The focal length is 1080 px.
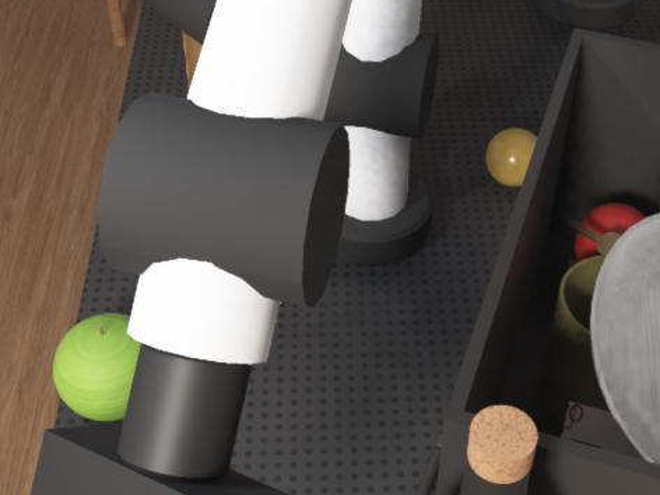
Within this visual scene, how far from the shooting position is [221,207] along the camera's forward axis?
0.467 metres

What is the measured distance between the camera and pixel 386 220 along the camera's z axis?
3.148 ft

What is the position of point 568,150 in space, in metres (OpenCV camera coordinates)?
(0.207, -0.084, 0.923)

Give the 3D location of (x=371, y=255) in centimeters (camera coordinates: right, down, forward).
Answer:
(3.7, 0.7, 95.6)

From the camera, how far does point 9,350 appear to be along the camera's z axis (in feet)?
5.763

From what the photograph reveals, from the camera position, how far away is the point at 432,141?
109.0 centimetres

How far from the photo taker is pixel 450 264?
96.8cm

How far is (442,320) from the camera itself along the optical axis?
0.922 m

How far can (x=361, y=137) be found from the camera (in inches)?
35.16

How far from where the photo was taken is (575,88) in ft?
2.876

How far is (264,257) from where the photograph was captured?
470mm
